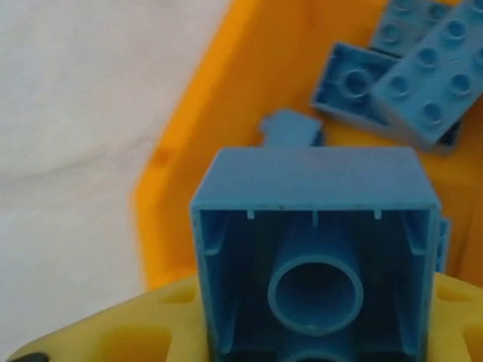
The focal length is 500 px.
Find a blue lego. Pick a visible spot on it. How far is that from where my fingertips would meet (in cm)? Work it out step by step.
Where the fingertips would meet: pixel (316, 299), depth: about 9.3 cm
Blue lego: pixel (315, 237), depth: about 7.1 cm
Forward = object depth - fingertip depth = 7.1 - 9.3 = -2.2 cm
Right of the fingertips: about -0.1 cm
Down from the fingertips: about -1.7 cm
Total distance = sqrt(forward^2 + right^2 + down^2) = sqrt((-2.2)^2 + (-0.1)^2 + (-1.7)^2) = 2.8 cm
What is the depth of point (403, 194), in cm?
6.5
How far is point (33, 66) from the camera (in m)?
0.272
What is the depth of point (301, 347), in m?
0.070
